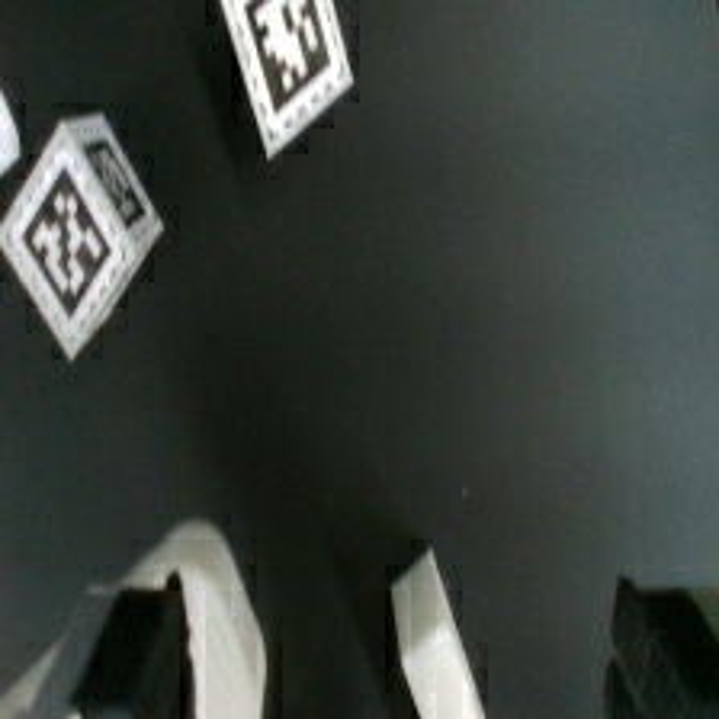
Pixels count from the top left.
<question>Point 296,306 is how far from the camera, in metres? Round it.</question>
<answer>Looks like 0.20 metres.</answer>
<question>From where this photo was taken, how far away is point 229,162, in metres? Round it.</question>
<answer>0.19 metres.</answer>
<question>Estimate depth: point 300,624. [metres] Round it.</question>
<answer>Looks like 0.22 metres.</answer>
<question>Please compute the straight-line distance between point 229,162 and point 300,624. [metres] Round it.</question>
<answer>Approximately 0.12 metres.</answer>
